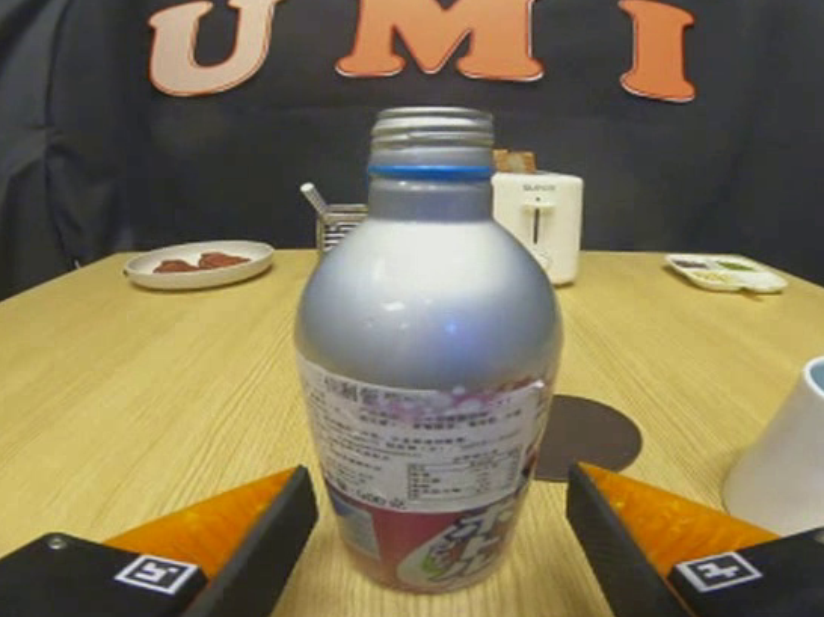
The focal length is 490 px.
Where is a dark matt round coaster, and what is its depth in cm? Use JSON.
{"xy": [590, 435], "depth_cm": 23.5}
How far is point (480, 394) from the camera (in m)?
0.10
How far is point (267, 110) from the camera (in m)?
0.69
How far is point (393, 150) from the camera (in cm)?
10.3
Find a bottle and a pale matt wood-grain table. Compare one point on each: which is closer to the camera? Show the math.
Bottle: at (427, 364), depth ≈ 9.9 cm
Pale matt wood-grain table: at (55, 408), depth ≈ 26.6 cm
Depths: 9.9 < 26.6
Closer to the camera: bottle
